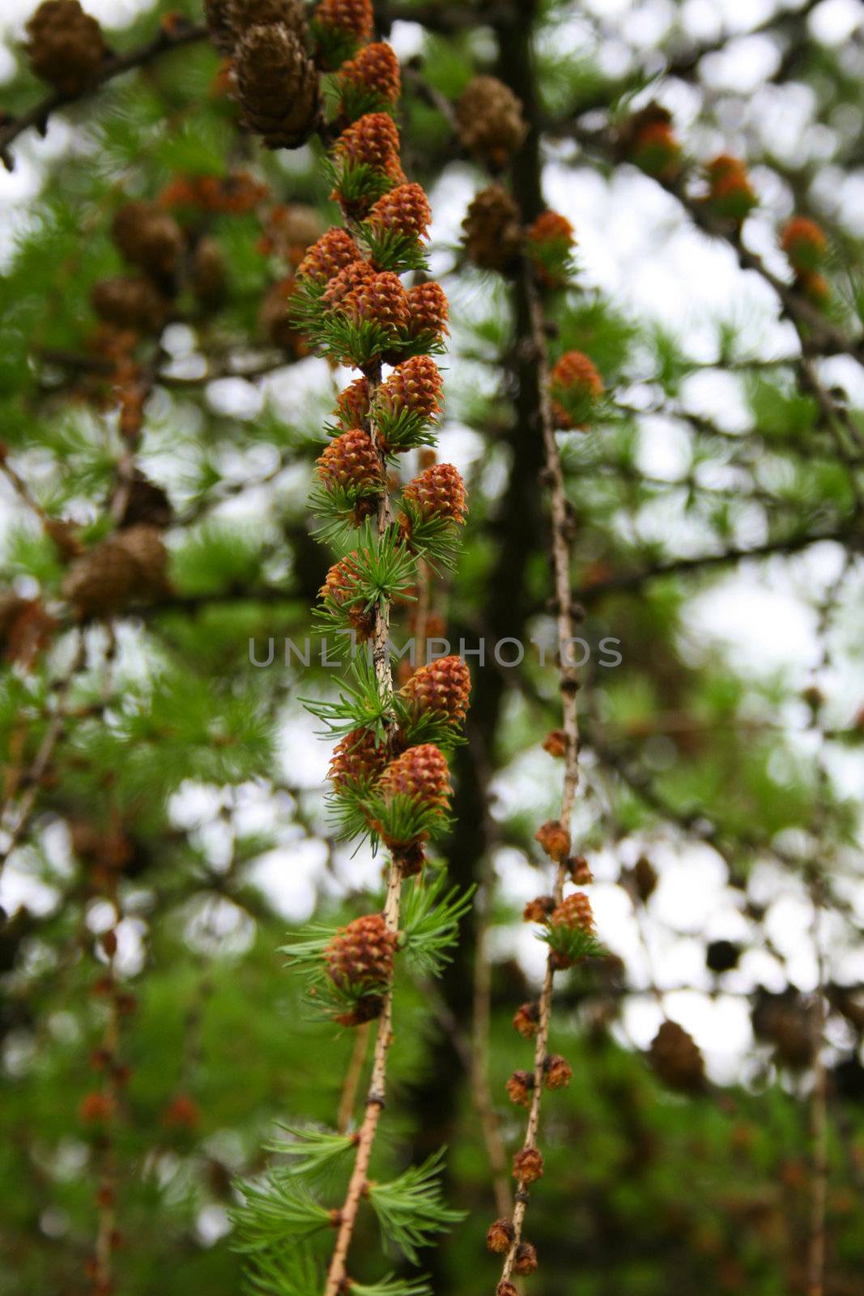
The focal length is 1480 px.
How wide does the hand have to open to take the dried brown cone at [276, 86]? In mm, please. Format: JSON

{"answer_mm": 18}

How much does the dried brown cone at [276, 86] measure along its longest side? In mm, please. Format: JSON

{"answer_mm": 27}

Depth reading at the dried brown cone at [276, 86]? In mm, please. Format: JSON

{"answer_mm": 318}

